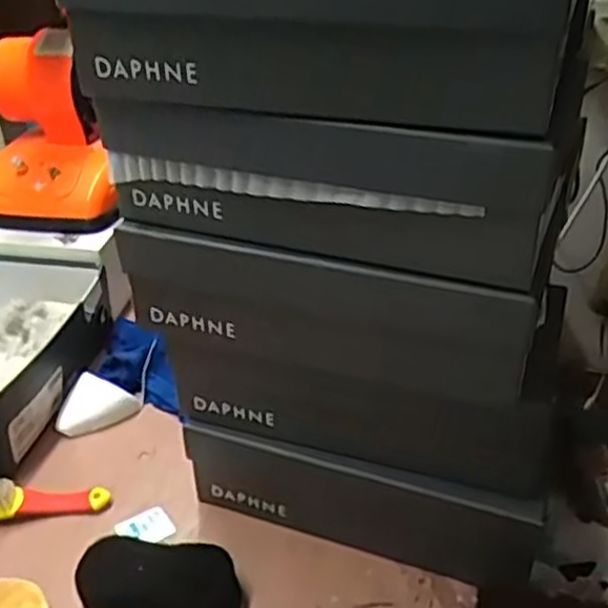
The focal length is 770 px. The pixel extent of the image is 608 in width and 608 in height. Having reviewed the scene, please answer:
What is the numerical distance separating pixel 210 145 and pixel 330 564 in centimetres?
36.9

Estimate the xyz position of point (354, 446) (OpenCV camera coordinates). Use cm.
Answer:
(4.0, 11.5, 62.9)

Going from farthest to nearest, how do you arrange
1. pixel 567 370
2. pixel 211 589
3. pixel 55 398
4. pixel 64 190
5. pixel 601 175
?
pixel 567 370, pixel 601 175, pixel 64 190, pixel 55 398, pixel 211 589

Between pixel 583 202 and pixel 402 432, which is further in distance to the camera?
pixel 583 202

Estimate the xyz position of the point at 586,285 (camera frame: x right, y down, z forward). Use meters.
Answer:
(0.432, -0.029, 1.205)

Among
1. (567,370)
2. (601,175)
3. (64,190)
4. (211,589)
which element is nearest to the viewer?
(211,589)

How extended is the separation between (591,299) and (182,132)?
0.900 metres

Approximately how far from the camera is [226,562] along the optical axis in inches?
25.02

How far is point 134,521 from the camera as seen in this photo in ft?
2.290

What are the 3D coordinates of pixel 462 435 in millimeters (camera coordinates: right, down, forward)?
(114, 95, 567)

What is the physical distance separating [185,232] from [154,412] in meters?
0.319

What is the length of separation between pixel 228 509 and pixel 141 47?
420mm

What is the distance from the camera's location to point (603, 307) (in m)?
1.184

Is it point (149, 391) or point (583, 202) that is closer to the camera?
point (149, 391)

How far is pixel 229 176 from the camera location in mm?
501

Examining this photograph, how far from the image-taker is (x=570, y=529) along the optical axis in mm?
1097

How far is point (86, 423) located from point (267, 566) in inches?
10.30

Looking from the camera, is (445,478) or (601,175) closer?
(445,478)

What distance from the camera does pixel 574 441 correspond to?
1.187 meters

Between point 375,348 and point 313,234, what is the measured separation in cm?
9.1

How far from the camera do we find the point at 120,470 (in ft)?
2.439

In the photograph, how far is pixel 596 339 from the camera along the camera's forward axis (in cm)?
128.1

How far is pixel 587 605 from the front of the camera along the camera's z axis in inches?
36.80
